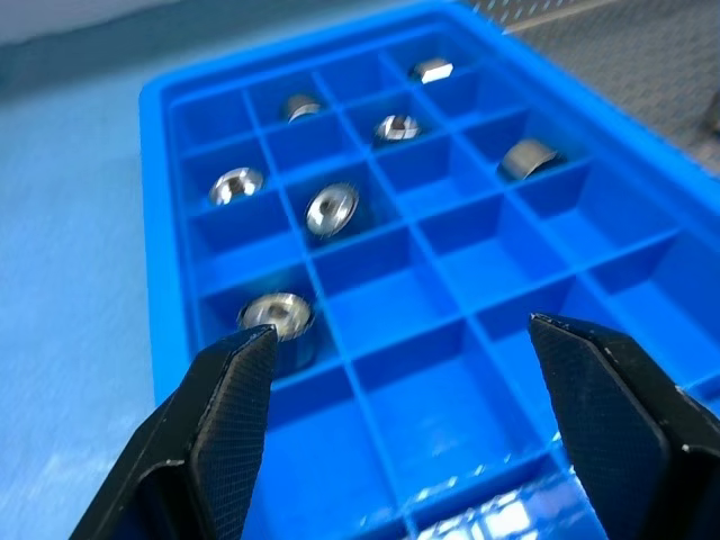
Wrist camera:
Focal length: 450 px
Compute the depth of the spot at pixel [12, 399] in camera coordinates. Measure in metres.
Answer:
0.234 metres from the camera.
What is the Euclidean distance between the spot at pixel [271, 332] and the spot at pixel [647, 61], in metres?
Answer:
My estimate is 0.370 metres.
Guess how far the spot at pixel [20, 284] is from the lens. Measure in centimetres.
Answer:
28.0 centimetres.
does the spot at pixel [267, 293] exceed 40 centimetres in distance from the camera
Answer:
No
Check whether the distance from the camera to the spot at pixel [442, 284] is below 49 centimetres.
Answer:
Yes
